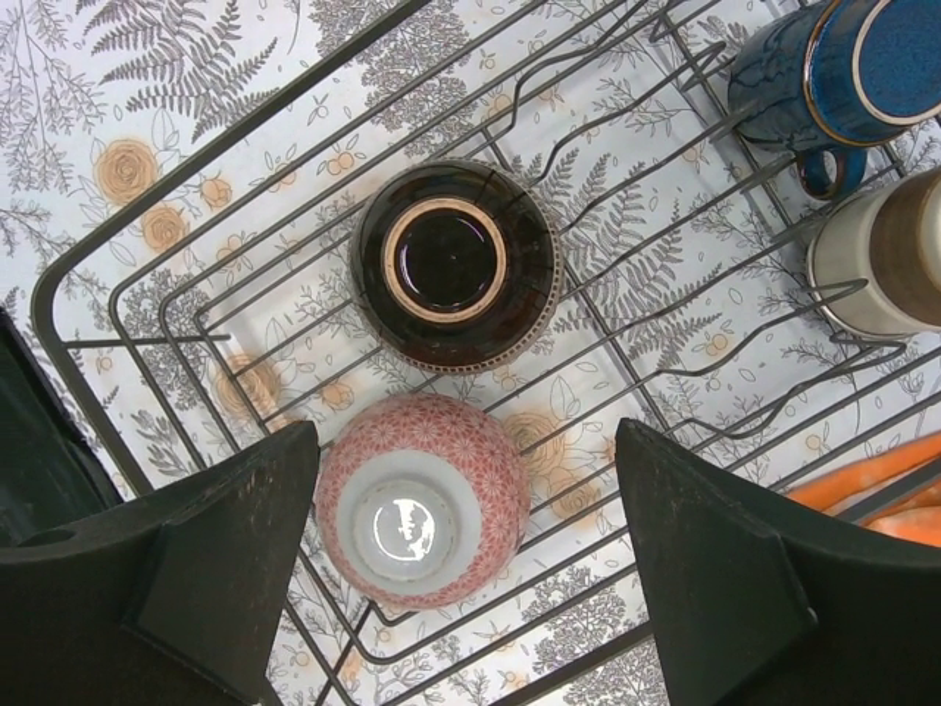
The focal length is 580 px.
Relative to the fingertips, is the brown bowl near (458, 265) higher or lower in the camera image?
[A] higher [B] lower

A

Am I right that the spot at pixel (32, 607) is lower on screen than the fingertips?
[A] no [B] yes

B

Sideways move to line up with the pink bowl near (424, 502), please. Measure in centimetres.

2.0 centimetres left

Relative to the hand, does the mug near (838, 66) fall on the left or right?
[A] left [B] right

B

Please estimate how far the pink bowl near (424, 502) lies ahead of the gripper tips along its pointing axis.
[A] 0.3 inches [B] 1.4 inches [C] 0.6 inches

B

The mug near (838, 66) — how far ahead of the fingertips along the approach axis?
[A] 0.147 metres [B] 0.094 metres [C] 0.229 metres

A

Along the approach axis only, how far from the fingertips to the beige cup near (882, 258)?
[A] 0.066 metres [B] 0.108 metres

B

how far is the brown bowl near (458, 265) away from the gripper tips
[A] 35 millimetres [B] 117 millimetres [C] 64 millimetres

B

